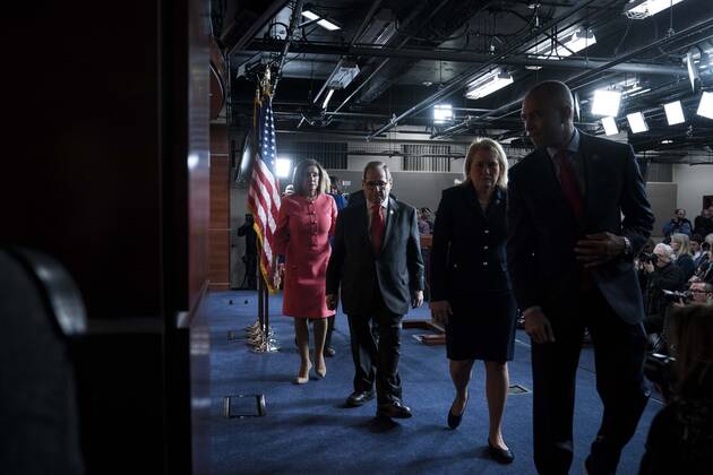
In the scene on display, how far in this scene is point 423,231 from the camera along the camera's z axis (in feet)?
42.0

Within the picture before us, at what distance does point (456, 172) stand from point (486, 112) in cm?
410

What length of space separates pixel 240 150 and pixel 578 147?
38.6 ft

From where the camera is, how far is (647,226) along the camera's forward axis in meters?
2.03

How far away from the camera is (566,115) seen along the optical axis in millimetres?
2027

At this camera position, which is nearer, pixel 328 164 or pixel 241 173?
pixel 241 173

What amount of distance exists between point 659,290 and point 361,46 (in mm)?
4370

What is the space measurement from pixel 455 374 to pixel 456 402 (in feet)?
0.84

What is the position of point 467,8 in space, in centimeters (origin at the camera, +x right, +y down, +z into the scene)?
(118, -242, 609)

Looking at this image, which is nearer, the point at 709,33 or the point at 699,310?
the point at 699,310

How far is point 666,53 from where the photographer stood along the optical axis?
24.0ft

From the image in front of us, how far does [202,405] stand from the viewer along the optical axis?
1.01 m

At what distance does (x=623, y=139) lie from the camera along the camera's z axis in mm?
17547

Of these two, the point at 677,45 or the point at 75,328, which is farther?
the point at 677,45

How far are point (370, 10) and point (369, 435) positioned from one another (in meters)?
4.59

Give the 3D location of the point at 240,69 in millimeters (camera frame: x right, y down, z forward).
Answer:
(-1960, -2840, 9758)

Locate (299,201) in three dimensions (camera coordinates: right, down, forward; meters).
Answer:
(-0.42, -0.26, 4.28)

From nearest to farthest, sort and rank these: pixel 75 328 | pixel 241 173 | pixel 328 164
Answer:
1. pixel 75 328
2. pixel 241 173
3. pixel 328 164

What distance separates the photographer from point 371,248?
3537 mm

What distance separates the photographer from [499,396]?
292 cm

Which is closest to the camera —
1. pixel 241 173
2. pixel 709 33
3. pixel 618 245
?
pixel 618 245

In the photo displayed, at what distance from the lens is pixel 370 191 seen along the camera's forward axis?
3.59m

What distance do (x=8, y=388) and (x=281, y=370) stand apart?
14.9 ft
